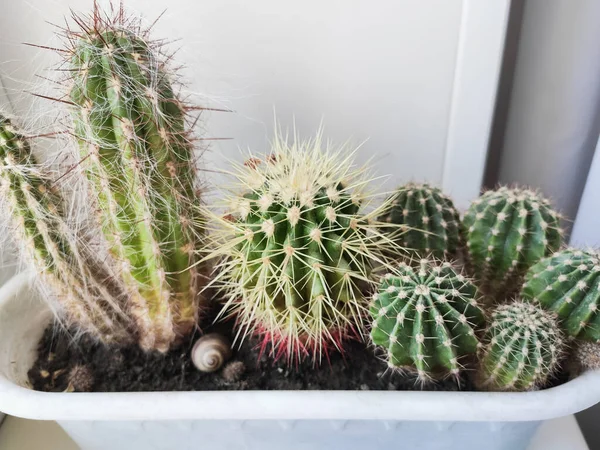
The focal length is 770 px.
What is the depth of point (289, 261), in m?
0.356
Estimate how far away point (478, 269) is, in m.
0.421
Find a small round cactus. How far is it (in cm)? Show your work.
Position in the image: (299, 249)
Opposite edges: (293, 361), (303, 141)
Span in the image = sqrt((303 - 293)^2 + (361 - 141)^2) = 220 px
True span ≈ 10.7 cm
Depth = focal length * true span / span in the image = 770 * 10.7 / 220 = 37.5 cm
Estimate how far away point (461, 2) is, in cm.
42.8
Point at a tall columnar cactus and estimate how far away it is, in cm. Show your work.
Position in the image: (138, 170)
Opposite edges: (96, 8), (174, 341)
Span in the image = sqrt((174 - 96)^2 + (341 - 8)^2) = 342 px
True span ≈ 16.1 cm
Depth = focal length * true span / span in the image = 770 * 16.1 / 342 = 36.2 cm
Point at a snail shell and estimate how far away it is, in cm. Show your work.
Position in the image: (211, 352)
Opposite edges: (196, 366), (226, 338)
Span in the image = sqrt((226 - 196)^2 + (366 - 338)^2) = 41 px
True span ≈ 2.2 cm
Depth = focal length * true span / span in the image = 770 * 2.2 / 41 = 41.3 cm
